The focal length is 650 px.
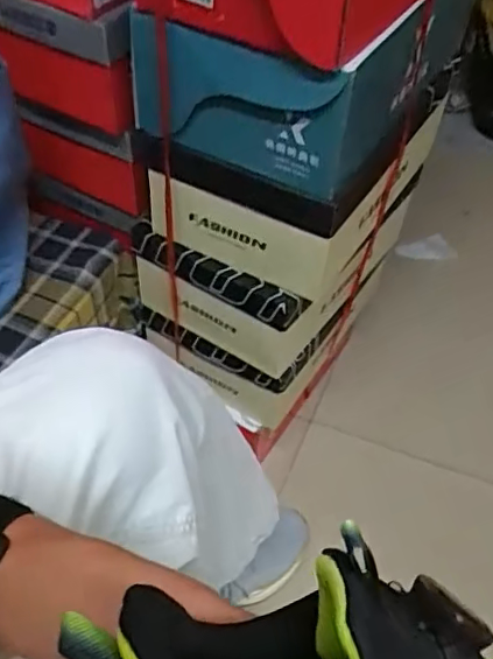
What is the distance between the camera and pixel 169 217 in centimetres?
71.4

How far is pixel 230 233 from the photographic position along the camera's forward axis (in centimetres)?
68.2

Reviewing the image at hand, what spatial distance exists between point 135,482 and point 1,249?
1.399ft

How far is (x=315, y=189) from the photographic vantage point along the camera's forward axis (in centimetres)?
59.5

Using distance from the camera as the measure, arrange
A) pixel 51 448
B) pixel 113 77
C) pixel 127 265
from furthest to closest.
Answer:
1. pixel 127 265
2. pixel 113 77
3. pixel 51 448

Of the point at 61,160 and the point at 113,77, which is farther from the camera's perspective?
the point at 61,160

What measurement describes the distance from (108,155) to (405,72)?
0.317 metres

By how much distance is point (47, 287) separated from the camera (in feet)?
2.390

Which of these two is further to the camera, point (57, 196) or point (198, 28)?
point (57, 196)

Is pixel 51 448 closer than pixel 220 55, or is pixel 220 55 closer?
pixel 51 448

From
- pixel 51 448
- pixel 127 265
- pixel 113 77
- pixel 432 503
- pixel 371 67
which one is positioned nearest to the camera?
pixel 51 448

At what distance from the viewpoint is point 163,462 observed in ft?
1.138

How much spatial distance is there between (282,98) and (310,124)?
3.0 centimetres

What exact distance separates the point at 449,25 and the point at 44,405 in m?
0.576

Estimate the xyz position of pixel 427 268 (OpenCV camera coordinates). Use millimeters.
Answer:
(314, -98, 1213)

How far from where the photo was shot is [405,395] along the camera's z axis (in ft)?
3.425

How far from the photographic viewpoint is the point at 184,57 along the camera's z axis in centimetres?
58.1

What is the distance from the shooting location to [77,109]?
2.357 feet

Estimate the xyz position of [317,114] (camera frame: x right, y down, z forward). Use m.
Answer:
(0.053, -0.165, 0.552)

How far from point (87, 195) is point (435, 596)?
0.722m

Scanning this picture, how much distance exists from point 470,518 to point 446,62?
607mm

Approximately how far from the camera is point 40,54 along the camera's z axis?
2.229ft

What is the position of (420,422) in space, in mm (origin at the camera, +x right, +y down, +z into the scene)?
(263, 149, 1019)
